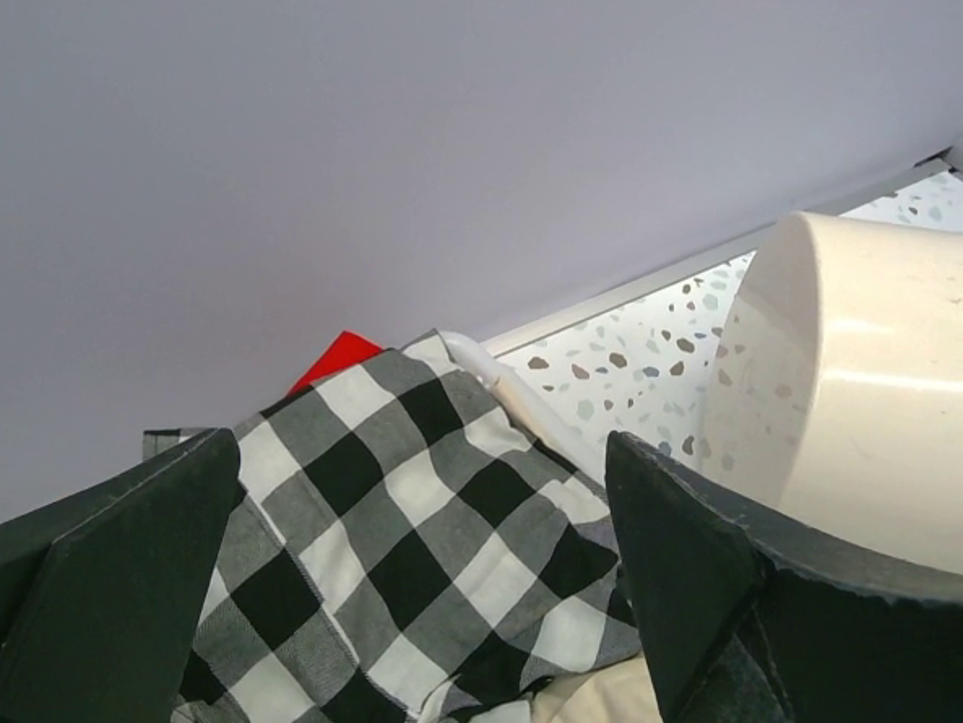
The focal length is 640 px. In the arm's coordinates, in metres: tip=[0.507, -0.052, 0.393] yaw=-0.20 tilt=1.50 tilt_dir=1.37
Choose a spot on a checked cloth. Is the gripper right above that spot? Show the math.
Checked cloth: pixel (419, 564)
Spot straight below the gripper: (456, 669)
Gap right in the picture ≈ -0.021 m
Gap up in the picture ≈ 0.054 m
Picture right, in the arm's axes = (cos(yaw), sin(yaw)) = (cos(-0.20), sin(-0.20)) = (0.980, -0.199)
Picture up, in the arm's axes = (-sin(yaw), cos(yaw)) = (0.199, 0.980)
Move = gap right · picture right + gap up · picture up = -0.021 · (0.980, -0.199) + 0.054 · (0.199, 0.980) = (-0.010, 0.057) m
Target = tip + move = (0.507, -0.052) + (-0.010, 0.057) = (0.497, 0.005) m
Length of the move = √((-0.010)² + 0.057²) = 0.058 m
Lined up (within 0.02 m)? 0.058 ≥ 0.02, so no
